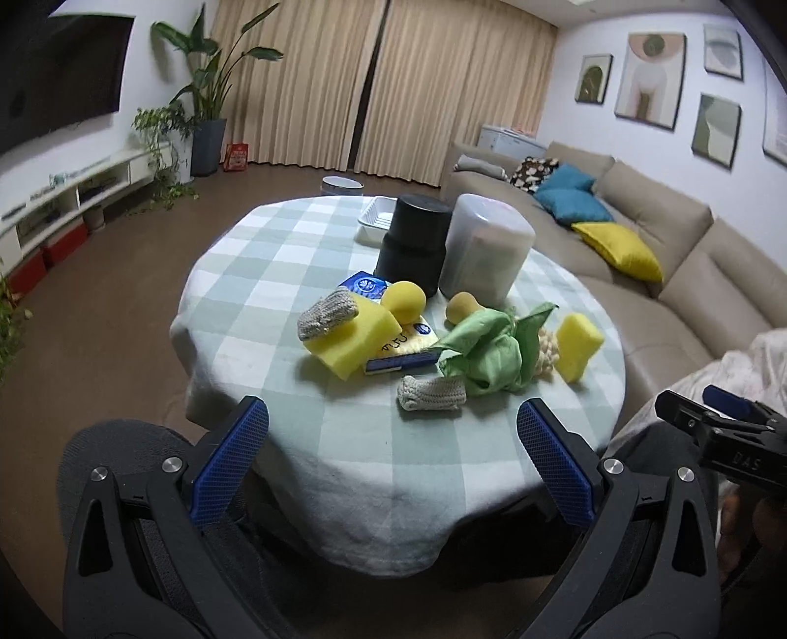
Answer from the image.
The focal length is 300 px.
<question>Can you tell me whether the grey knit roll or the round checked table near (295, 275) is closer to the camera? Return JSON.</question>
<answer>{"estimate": "grey knit roll"}</answer>
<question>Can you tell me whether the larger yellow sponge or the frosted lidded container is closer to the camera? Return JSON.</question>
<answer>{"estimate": "larger yellow sponge"}</answer>
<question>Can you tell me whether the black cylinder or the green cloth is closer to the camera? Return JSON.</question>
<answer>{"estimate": "green cloth"}</answer>
